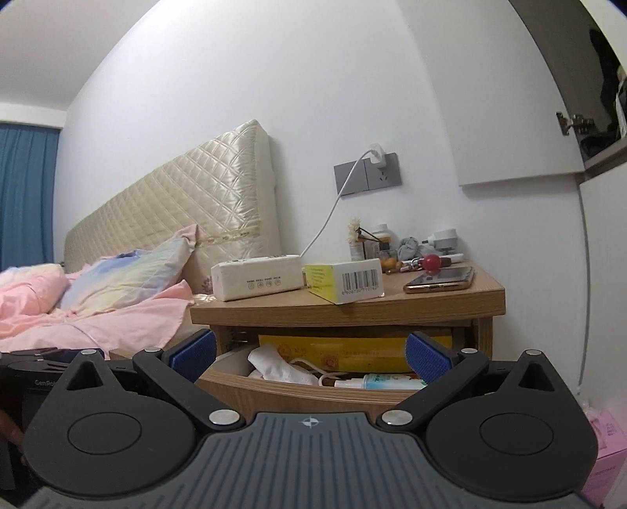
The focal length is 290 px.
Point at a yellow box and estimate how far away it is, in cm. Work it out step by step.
Pixel: (345, 282)
Edges: (342, 262), (346, 303)
Apparent size = √((346 − 342)² + (303 − 262)²) = 41 px
Real size ≈ 4.0 cm
Distance from the camera = focal length × real size / apparent size = 290 × 4.0 / 41 = 28.3 cm
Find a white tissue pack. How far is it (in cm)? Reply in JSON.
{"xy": [257, 276], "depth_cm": 44.0}
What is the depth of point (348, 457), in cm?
4.2
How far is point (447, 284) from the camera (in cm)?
26.1
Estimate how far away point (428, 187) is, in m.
0.650
